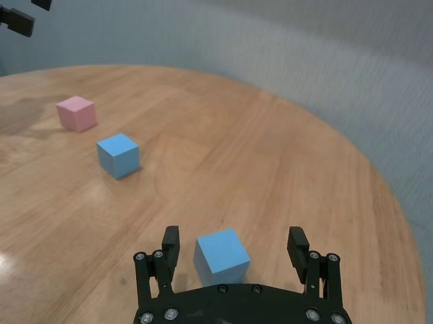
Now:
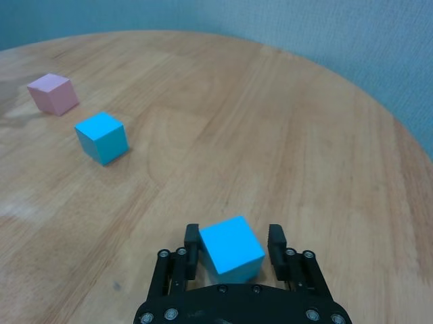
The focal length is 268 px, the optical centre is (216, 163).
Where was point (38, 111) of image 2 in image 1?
[61, 127]
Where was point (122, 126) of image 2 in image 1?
[137, 147]
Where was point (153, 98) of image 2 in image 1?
[163, 126]
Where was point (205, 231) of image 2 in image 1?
[202, 239]
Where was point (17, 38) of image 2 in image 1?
[34, 59]
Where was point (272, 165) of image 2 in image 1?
[263, 193]
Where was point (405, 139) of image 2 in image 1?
[378, 182]
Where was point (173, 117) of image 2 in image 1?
[179, 144]
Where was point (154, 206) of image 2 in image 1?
[159, 218]
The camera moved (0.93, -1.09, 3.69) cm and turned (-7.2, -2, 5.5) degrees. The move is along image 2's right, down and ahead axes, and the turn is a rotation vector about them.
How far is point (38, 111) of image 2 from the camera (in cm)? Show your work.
Same point in image 1: (61, 127)
Lens distortion: small
Corrected for the turn = (61, 127) rotated by (7.2, 2, -5.5) degrees = (66, 108)
Disparity in x = 66 − 38 = 28 px
Pixels from centre = 66 − 216 = -150 px
Depth = (focal length × move right − pixels from centre × move ahead) / disparity = (268 × 0.93 − (-150) × 3.69) / 28 = (249.24 − (-553.5)) / 28 = 802.74 / 28 = 28.7 cm
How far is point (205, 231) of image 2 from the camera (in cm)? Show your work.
Same point in image 1: (202, 239)
Lens distortion: small
Corrected for the turn = (202, 239) rotated by (7.2, 2, -5.5) degrees = (217, 204)
Disparity in y = 204 − 231 = -27 px
Pixels from centre = 204 − 163 = 41 px
Depth = (focal length × move down − pixels from centre × move ahead) / disparity = (268 × (-1.09) − 41 × 3.69) / (-27) = (-292.12 − 151.29) / (-27) = -443.41 / (-27) = 16.4 cm
